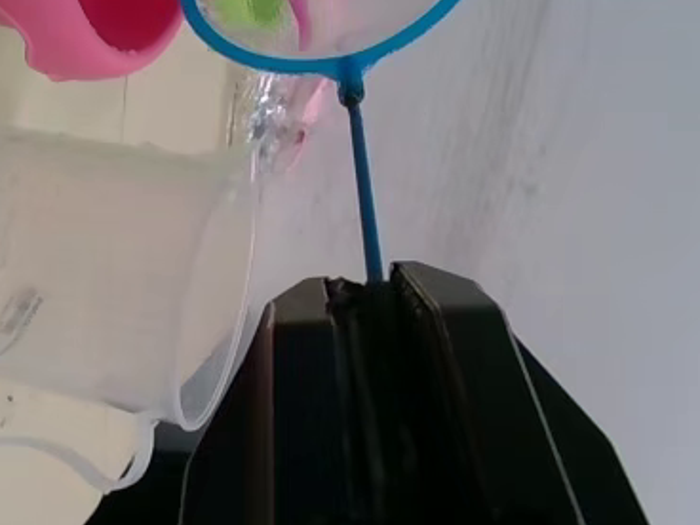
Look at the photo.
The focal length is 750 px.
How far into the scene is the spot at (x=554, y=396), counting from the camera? 7.0 centimetres
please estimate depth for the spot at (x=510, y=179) 72.8 centimetres
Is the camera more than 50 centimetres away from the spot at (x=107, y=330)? nope
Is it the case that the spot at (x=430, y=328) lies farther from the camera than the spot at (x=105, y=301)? nope
